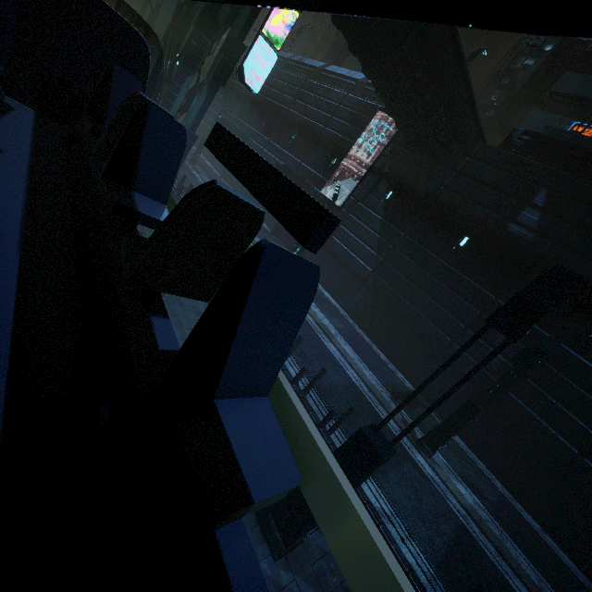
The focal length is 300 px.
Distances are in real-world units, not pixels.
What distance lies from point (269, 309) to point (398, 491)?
8.70 m

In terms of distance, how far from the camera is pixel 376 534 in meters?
1.23

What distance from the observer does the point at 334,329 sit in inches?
587

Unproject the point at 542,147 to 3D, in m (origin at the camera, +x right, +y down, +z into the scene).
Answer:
(12.09, -7.28, 14.52)

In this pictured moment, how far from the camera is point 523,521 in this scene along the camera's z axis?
35.9 feet

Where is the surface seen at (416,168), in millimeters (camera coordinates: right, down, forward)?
(7277, -7667, 17844)

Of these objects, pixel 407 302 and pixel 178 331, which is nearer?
pixel 178 331

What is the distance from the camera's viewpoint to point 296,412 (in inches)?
61.9

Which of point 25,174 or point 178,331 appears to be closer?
point 25,174

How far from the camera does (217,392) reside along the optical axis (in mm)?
1218

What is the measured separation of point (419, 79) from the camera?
12.4 m

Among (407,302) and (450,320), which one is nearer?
(450,320)

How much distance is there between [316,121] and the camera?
24.6m

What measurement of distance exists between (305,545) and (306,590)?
1.95ft

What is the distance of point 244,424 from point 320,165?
24819 millimetres

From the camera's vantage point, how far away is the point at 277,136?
27891mm

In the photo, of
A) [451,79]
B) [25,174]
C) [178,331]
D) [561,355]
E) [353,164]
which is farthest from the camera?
[353,164]

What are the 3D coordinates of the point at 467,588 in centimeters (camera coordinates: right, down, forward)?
(377, 644, 651)

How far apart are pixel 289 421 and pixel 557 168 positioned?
727 inches

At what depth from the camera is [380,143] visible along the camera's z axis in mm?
20094

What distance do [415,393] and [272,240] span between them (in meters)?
19.9

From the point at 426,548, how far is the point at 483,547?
2818mm

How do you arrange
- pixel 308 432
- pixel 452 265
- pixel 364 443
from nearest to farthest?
pixel 308 432, pixel 364 443, pixel 452 265
